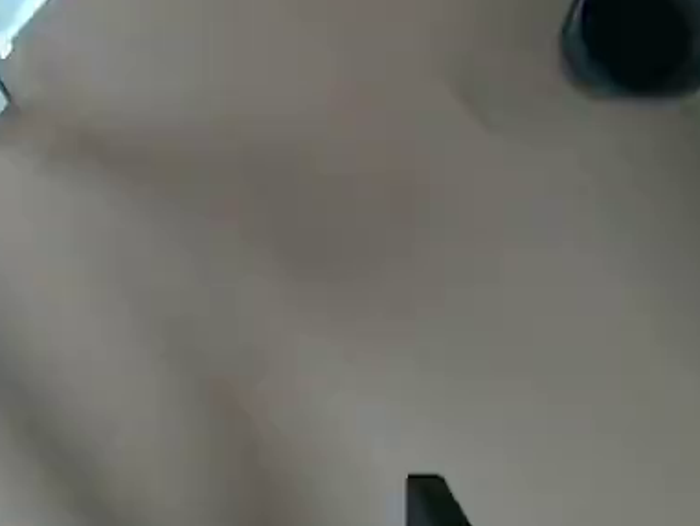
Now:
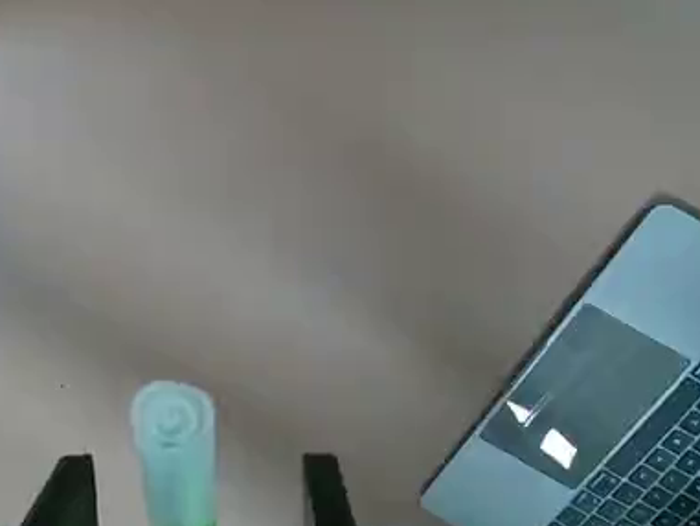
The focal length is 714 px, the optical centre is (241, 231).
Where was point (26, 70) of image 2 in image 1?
[77, 215]
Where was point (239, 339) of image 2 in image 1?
[159, 493]
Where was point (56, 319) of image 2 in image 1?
[19, 410]
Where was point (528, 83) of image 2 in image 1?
[456, 406]
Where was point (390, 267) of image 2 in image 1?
[299, 494]
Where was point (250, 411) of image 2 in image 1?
out of view
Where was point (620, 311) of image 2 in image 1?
out of view
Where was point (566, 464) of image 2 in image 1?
out of view
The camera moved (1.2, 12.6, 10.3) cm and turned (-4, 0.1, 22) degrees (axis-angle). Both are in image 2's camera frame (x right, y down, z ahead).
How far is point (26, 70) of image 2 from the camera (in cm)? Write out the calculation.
Same point in image 1: (77, 215)
Lens distortion: small
With the camera's turn undone = (77, 215) rotated by (4, -0.1, -22) degrees = (72, 229)
Shift in y = 229 - 70 = 159 px
Pixels from centre = 229 - 231 = -2 px
Depth = (focal length * move down - pixels from centre * move ahead) / shift = (714 * 12.6 - (-2) * 10.3) / 159 = (8996.4 - (-20.6)) / 159 = 9017 / 159 = 56.7 cm
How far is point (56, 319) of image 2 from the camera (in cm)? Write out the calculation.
Same point in image 1: (19, 410)
Lens distortion: small
With the camera's turn undone = (19, 410) rotated by (4, -0.1, -22) degrees = (94, 428)
Shift in y = 428 - 319 = 109 px
Pixels from centre = 428 - 231 = 197 px
Depth = (focal length * move down - pixels from centre * move ahead) / shift = (714 * 12.6 - 197 * 10.3) / 109 = (8996.4 - 2029.1) / 109 = 6967.3 / 109 = 63.9 cm
